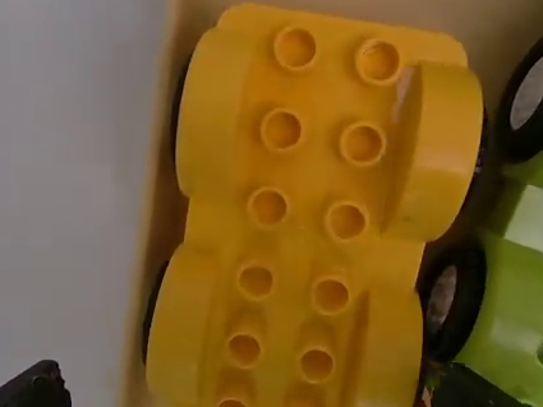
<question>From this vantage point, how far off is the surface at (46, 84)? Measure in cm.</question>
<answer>approx. 12.9 cm</answer>
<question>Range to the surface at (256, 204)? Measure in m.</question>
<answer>approx. 0.108 m</answer>
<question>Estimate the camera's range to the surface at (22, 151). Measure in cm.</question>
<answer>approx. 13.2 cm</answer>
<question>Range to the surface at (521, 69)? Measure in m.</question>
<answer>approx. 0.116 m</answer>
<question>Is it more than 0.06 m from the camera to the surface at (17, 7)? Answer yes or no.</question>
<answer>yes</answer>
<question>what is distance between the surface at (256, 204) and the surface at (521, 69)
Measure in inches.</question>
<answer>approx. 2.7 in</answer>
